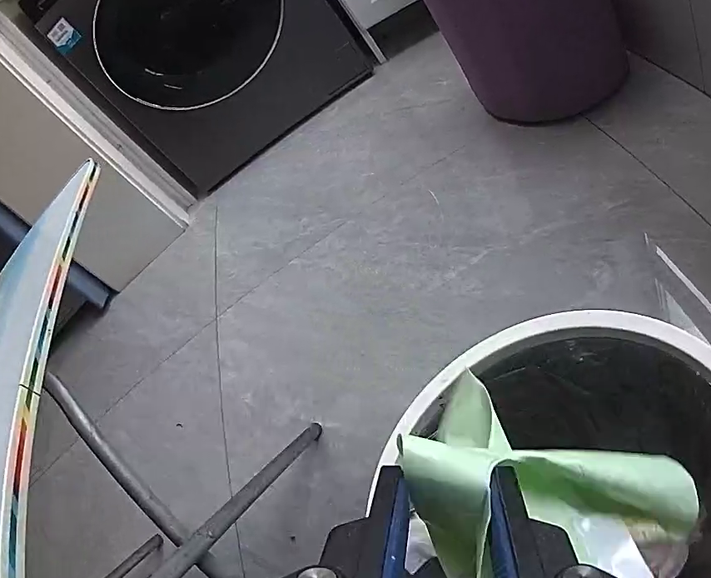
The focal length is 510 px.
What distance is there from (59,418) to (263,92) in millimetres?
1073

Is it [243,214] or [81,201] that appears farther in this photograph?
[243,214]

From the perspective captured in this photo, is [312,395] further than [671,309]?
Yes

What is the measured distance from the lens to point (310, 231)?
1018 mm

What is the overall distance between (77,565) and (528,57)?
1332 millimetres

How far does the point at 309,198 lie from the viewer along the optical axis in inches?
43.13

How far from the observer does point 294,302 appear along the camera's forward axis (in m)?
0.917

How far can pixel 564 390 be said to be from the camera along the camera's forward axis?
32.4 centimetres

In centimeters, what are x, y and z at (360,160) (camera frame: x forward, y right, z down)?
(107.6, 0.4, -27.5)

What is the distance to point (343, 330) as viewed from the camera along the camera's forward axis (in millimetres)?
805

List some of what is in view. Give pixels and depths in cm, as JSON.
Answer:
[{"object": "green wrapper", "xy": [534, 480], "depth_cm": 11.8}]

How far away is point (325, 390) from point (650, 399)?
20.72 inches

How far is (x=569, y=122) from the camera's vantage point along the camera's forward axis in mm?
790

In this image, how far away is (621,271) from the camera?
0.585 m

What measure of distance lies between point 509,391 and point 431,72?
1.015m

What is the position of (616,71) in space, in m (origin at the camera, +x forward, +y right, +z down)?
(0.748, 0.429, -0.394)

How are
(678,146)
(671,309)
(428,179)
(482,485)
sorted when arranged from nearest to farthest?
(482,485) → (671,309) → (678,146) → (428,179)

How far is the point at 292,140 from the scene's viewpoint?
1.329 m
